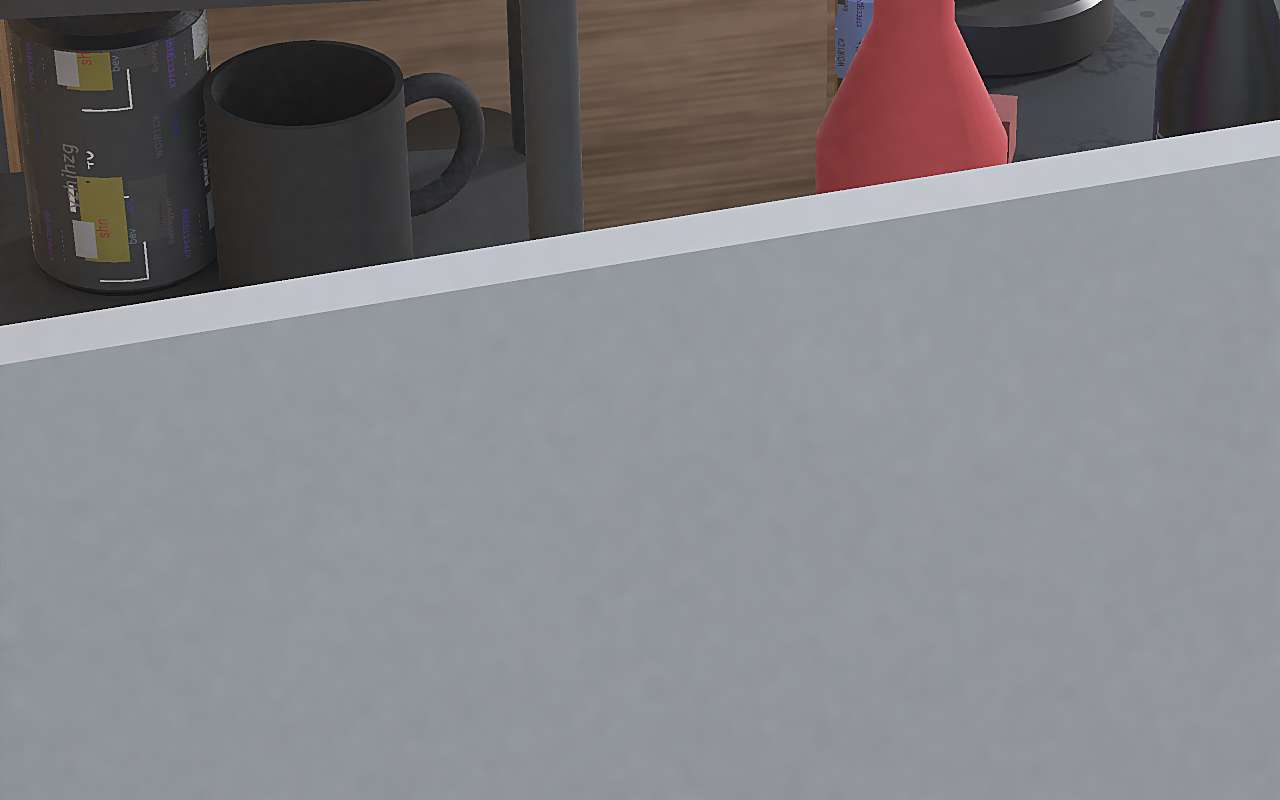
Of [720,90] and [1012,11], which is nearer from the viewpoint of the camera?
[720,90]

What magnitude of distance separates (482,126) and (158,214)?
0.130 m

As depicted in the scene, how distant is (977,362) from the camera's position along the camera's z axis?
1101mm

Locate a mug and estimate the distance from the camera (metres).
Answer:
[322, 170], 1.450 metres

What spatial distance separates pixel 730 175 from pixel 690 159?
21 millimetres

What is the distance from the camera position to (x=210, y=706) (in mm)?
1083

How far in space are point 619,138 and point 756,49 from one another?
7.3 centimetres

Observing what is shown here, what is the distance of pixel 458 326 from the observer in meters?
1.046

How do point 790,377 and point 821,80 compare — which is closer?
point 790,377

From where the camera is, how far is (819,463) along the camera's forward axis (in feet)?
3.617

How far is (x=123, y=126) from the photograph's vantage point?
146.3 cm

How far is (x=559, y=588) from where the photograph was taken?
109.8 centimetres

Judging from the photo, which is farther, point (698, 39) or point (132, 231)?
point (698, 39)

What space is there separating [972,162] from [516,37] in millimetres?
190

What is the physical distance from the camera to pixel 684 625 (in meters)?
1.117

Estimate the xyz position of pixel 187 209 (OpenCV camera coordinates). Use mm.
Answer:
(-172, -72, 1494)

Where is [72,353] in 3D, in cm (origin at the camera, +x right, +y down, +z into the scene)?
(-14.7, -1.2, 101.6)

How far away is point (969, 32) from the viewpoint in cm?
200.2
